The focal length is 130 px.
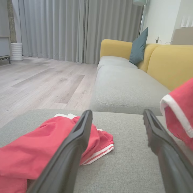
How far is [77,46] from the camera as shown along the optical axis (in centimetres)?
355.2

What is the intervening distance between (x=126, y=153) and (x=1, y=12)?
3.711 metres

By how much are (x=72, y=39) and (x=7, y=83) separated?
7.330 feet

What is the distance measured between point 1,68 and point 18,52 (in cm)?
76.5

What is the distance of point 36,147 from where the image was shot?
0.764ft

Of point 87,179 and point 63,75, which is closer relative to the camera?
point 87,179

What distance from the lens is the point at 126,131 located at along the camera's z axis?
1.188 ft

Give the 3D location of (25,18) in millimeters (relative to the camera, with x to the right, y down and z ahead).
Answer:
(-1702, -1871, 3432)

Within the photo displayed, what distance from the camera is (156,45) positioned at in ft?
5.287

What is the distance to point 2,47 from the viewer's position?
2496 mm

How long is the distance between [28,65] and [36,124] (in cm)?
271.5

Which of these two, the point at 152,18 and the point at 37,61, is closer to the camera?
the point at 152,18

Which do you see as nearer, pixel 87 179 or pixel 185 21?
pixel 87 179

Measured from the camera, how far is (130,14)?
322.7cm

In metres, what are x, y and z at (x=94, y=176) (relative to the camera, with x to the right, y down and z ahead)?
(-0.005, 0.150, 0.239)

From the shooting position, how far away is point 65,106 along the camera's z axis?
1.266m

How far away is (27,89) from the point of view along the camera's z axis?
1.609m
